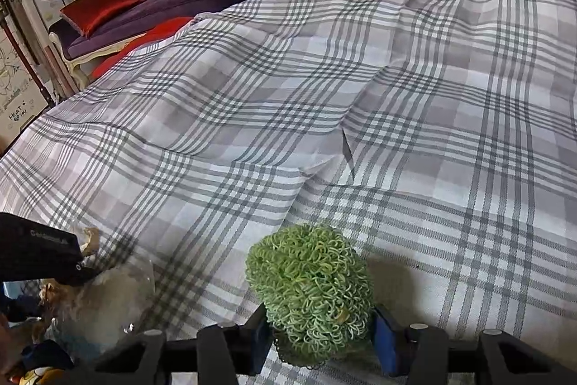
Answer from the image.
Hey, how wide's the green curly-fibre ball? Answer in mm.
39 mm.
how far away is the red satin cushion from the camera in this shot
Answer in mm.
1220 mm.
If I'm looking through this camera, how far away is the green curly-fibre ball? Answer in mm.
112 mm.
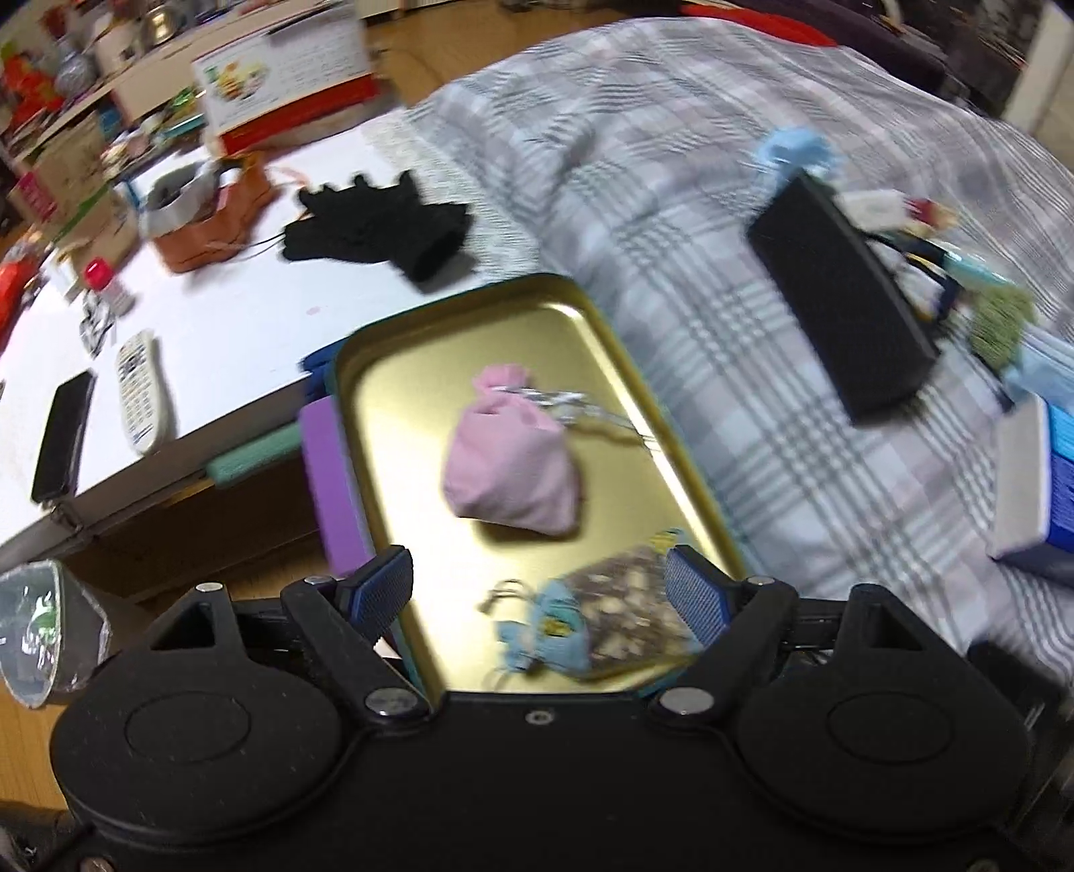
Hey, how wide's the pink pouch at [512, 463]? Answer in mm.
79 mm.
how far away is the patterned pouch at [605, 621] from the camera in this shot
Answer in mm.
247 mm.
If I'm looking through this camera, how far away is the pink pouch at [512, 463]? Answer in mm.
273 mm.
